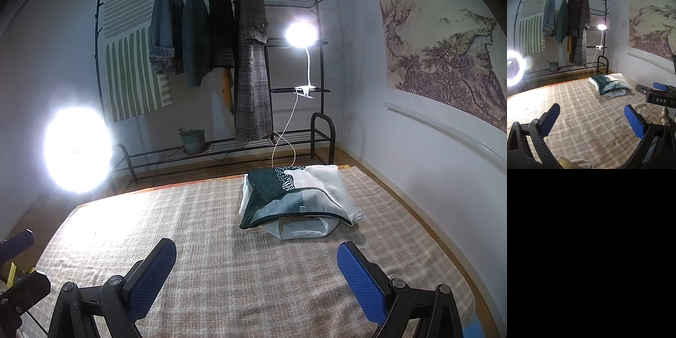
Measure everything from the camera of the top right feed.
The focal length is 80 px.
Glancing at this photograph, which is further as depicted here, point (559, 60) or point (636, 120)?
point (559, 60)

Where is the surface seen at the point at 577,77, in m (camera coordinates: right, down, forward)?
(-0.249, -0.125, 1.372)

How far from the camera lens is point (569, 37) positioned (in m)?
0.89

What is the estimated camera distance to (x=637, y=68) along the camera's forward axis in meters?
1.12

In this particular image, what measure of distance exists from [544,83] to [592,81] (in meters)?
0.96

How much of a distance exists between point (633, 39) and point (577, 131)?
136.7cm

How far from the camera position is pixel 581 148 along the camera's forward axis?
217mm

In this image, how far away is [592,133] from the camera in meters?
0.28

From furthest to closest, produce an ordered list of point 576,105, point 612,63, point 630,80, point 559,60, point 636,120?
point 612,63 → point 559,60 → point 630,80 → point 576,105 → point 636,120

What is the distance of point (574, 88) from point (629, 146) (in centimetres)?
47.3

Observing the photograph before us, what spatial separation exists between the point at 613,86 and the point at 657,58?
82.9 centimetres

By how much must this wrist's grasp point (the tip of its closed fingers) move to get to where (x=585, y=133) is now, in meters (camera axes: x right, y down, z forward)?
(-0.021, 0.164, 0.142)

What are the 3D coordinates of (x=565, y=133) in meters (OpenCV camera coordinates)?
(-0.101, 0.197, 0.266)

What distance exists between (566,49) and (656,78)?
5.118 feet

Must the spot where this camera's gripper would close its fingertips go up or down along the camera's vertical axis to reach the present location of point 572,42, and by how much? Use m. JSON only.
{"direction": "up", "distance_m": 0.580}

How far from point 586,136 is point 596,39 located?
1.66m

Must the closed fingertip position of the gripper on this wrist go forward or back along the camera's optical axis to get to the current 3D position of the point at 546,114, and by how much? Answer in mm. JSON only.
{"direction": "back", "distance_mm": 52}

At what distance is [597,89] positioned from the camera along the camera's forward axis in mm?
489

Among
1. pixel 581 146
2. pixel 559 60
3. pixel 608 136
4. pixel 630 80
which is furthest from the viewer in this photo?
pixel 559 60

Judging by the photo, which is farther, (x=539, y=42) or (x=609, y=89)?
(x=539, y=42)

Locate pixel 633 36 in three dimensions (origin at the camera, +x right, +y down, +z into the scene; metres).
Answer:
(0.675, -0.752, 0.973)

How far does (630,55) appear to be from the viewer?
3.903ft

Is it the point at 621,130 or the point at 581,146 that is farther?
the point at 621,130

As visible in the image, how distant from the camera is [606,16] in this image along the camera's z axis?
4.135 feet

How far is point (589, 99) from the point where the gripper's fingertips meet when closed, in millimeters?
328

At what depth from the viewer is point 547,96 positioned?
456 millimetres

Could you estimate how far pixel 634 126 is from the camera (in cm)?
7.1
